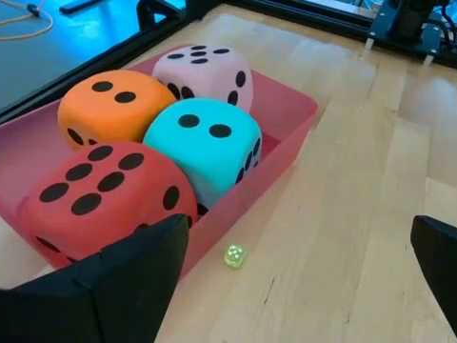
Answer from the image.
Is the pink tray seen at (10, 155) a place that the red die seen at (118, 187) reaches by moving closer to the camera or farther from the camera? Farther.
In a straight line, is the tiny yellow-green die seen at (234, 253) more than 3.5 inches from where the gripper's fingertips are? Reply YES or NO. YES.
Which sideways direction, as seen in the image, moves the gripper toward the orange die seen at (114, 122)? Left.
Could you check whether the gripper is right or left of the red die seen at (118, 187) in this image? Right.
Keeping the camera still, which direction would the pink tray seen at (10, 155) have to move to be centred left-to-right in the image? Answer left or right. Right.
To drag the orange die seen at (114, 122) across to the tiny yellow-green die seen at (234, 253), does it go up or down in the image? Down.
